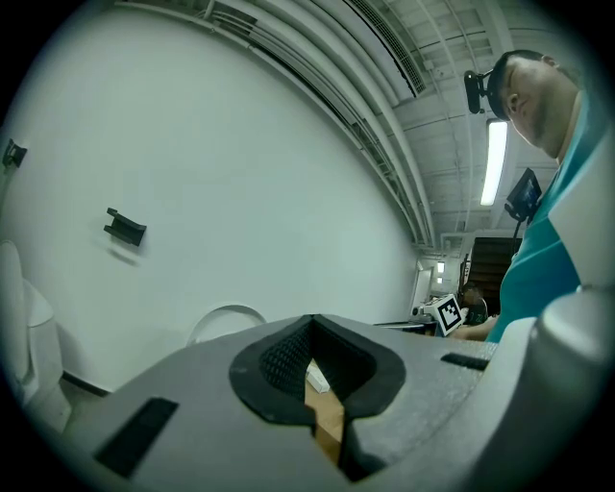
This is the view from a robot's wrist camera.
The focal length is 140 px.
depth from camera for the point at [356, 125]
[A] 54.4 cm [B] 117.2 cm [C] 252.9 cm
B
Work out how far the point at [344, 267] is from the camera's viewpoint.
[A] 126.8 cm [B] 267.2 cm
A
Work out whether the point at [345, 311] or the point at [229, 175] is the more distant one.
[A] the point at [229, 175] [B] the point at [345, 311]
B
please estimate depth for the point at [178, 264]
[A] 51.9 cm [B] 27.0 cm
A
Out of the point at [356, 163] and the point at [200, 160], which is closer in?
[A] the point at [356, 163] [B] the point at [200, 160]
B
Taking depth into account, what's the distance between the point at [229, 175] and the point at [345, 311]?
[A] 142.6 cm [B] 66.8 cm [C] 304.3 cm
A
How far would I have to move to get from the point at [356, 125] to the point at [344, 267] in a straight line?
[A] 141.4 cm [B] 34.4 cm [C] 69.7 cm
A
